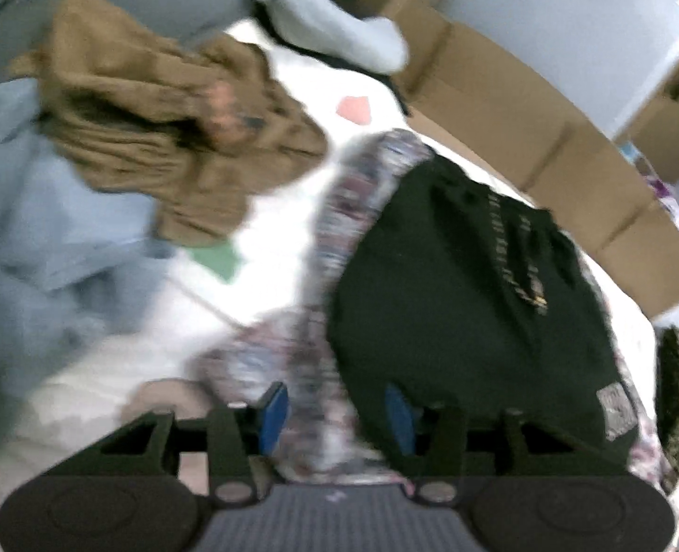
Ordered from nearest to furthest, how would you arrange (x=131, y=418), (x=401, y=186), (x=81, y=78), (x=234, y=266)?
(x=81, y=78) → (x=131, y=418) → (x=234, y=266) → (x=401, y=186)

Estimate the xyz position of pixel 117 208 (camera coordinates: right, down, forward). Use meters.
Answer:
(-0.163, -0.054, 0.219)

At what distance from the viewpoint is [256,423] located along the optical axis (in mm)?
94

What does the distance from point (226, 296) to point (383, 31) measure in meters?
0.461

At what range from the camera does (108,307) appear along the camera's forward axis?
0.688ft

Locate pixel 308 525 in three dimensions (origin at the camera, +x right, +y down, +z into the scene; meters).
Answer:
(-0.005, 0.041, 0.047)

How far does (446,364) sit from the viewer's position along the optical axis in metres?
0.287

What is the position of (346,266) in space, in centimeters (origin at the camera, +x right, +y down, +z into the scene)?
(0.6, -0.9, 30.5)

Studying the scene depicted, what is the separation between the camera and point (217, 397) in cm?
23.6

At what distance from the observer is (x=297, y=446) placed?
0.224 meters

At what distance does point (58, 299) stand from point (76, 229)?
0.049 m

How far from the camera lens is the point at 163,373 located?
0.232 meters

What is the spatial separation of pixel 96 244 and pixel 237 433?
19.7cm

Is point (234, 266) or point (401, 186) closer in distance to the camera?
point (234, 266)

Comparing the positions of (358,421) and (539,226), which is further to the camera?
(539,226)

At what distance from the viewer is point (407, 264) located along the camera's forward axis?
33.0cm

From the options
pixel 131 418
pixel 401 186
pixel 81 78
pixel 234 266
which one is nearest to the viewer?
pixel 81 78

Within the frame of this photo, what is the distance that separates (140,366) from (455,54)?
63.9 centimetres

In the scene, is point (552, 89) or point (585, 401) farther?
point (552, 89)

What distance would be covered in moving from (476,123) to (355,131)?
12.87 inches

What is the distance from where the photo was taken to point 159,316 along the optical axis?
24.4 centimetres

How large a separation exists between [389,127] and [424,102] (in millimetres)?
222

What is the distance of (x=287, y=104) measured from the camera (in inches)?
13.58
